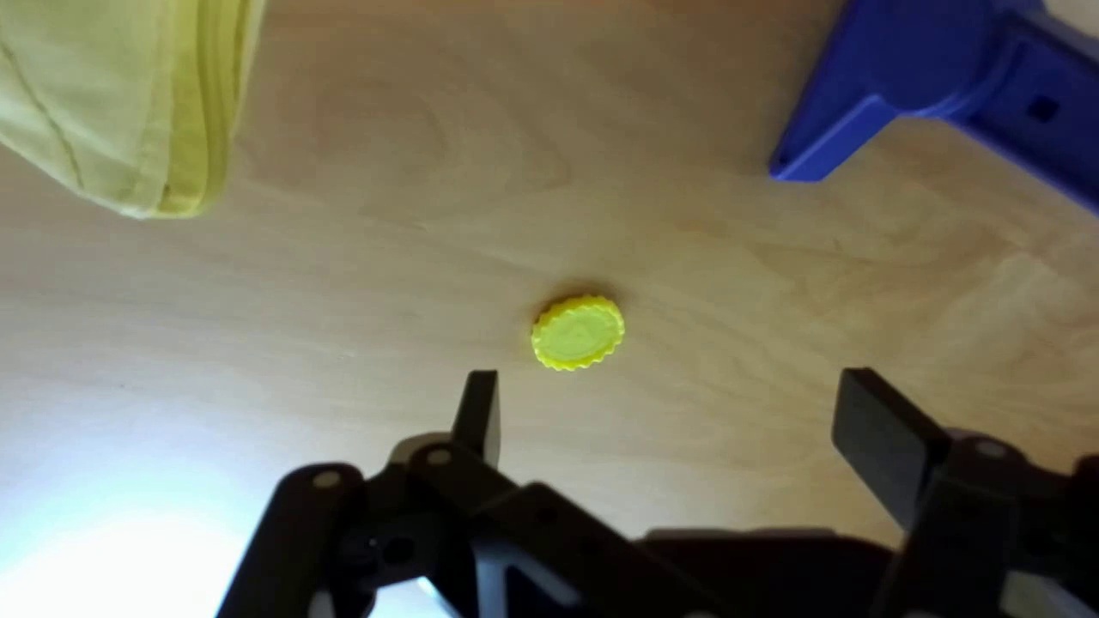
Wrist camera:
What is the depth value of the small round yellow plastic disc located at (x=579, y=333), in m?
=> Roughly 0.209 meters from the viewpoint.
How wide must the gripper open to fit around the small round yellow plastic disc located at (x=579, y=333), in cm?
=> Roughly 3.2 centimeters.
